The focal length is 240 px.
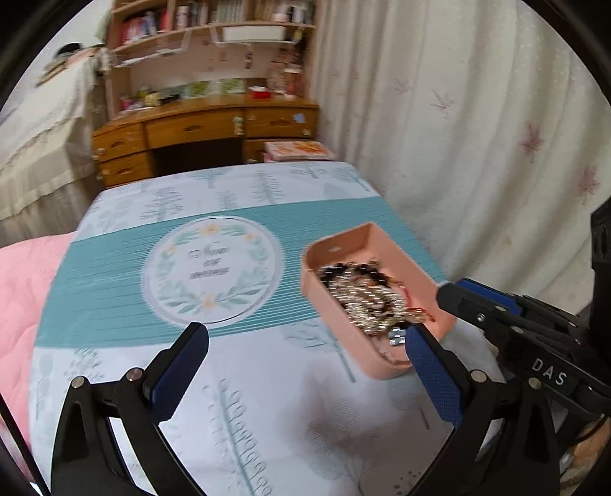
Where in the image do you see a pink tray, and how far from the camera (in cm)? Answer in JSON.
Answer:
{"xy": [393, 248], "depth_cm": 29.1}

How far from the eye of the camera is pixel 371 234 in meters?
0.321

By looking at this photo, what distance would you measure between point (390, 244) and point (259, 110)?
93.6cm

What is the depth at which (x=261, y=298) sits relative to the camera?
269 mm

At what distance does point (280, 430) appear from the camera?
0.170m

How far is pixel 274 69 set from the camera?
1064mm

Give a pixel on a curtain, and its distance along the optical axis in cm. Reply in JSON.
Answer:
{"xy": [477, 134], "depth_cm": 29.7}

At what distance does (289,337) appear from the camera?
0.239m

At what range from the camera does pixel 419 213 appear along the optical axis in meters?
0.504

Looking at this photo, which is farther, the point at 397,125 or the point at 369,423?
the point at 397,125

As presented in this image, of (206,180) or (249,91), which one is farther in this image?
(249,91)

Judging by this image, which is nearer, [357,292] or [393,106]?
[357,292]

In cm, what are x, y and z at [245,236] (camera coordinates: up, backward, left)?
(3.3, -34.0, 8.7)

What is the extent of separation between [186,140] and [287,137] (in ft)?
1.605

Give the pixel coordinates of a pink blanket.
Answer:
(23, 290)

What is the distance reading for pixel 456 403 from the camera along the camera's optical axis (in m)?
0.057

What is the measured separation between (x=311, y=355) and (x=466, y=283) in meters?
0.162

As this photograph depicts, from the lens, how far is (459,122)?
12.64 inches

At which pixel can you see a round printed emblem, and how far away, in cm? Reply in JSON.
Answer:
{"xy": [214, 267], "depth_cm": 29.3}

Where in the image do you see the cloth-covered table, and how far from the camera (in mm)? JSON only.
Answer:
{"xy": [237, 382], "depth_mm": 198}

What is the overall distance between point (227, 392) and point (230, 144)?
3.558 feet

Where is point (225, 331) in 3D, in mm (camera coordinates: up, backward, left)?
(-78, -234, 85)

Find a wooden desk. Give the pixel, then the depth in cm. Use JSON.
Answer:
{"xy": [206, 130], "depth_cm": 89.2}
